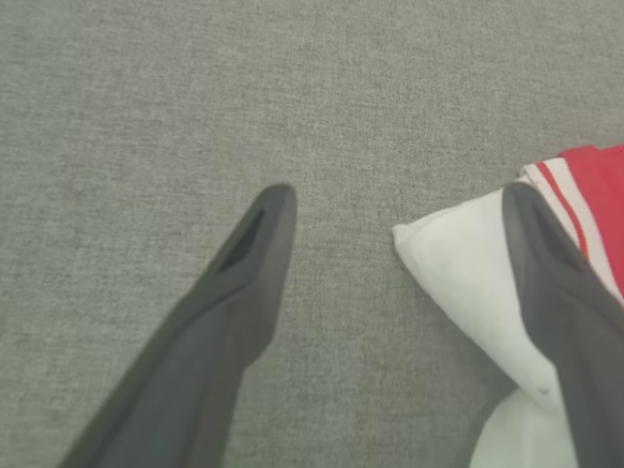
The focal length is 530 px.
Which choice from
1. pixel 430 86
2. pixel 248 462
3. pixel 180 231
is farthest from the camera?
pixel 430 86

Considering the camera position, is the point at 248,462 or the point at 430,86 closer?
the point at 248,462

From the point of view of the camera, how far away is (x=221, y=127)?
197 mm

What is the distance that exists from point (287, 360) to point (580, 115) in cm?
16.1

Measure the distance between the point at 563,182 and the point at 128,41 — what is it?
0.178 metres

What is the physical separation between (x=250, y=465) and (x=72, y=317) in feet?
0.218

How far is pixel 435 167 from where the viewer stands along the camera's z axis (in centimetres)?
19.6

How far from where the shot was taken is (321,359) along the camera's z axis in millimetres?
167

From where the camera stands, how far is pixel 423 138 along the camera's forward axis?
0.662 feet

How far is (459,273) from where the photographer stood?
0.156m

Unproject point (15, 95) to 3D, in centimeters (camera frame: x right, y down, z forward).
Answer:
(-10.3, -4.9, 19.9)

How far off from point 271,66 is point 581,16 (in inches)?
6.64

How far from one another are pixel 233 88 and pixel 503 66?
12.0 centimetres

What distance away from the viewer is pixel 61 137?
7.58 inches

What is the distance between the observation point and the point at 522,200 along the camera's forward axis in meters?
0.091

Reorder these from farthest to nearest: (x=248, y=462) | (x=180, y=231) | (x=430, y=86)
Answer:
1. (x=430, y=86)
2. (x=180, y=231)
3. (x=248, y=462)

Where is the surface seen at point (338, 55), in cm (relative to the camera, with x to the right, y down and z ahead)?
(1.0, -7.6, 21.8)

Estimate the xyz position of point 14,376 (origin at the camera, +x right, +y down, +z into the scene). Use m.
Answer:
(-0.079, 0.038, 0.163)

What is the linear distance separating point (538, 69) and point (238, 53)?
0.136m

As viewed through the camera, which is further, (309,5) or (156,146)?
(309,5)

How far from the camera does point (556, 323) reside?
0.075 meters

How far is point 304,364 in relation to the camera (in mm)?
166

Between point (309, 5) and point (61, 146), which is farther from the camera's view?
point (309, 5)
